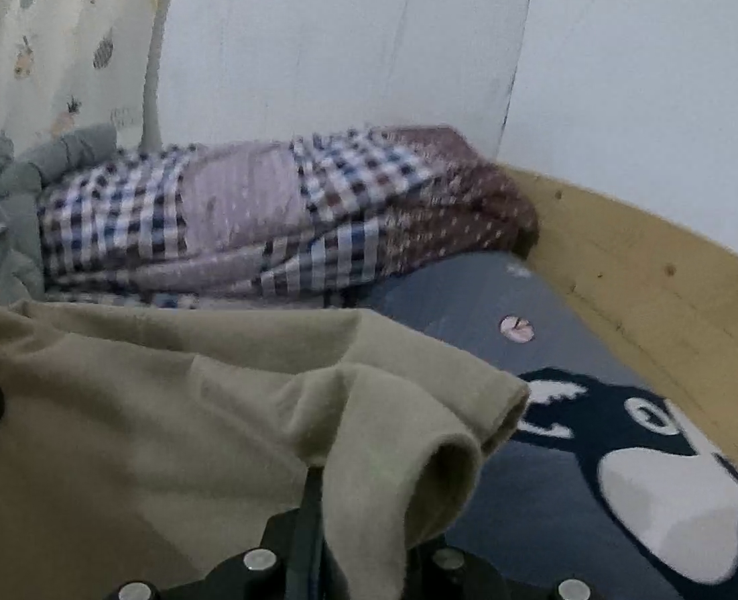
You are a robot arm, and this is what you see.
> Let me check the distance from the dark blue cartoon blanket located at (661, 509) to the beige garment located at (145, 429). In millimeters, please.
Around 324 millimeters, point to point.
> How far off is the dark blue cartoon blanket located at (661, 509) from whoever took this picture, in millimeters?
Maybe 215 millimeters.
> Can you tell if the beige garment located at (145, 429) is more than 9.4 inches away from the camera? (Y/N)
N.
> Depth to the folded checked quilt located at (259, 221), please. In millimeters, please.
I'd estimate 734 millimeters.
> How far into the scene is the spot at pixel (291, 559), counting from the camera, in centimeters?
7 centimeters or so.
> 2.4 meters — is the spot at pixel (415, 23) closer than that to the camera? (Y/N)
Y.
